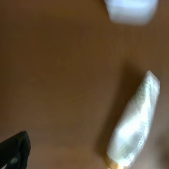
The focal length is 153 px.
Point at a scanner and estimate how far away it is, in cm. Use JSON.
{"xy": [130, 9], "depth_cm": 31.3}
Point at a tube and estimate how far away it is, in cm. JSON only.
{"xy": [136, 122], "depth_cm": 29.4}
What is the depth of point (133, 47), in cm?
32.2
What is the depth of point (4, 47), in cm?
28.3
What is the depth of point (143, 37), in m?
0.323
